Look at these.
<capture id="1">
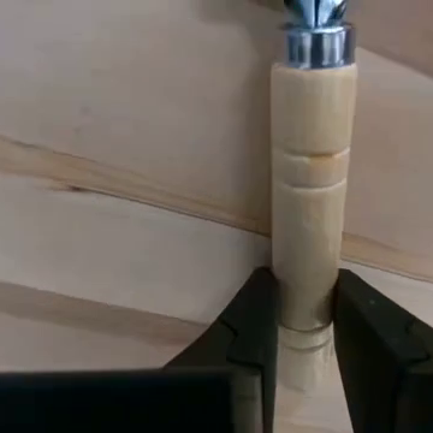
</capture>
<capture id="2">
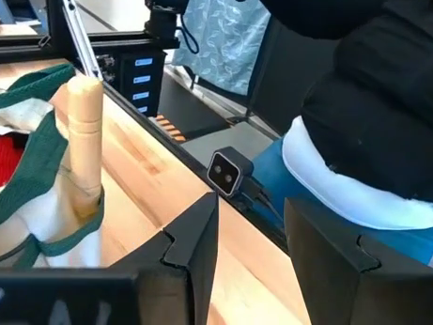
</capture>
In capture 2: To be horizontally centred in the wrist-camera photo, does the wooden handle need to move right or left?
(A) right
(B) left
A
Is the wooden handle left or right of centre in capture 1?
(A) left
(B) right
B
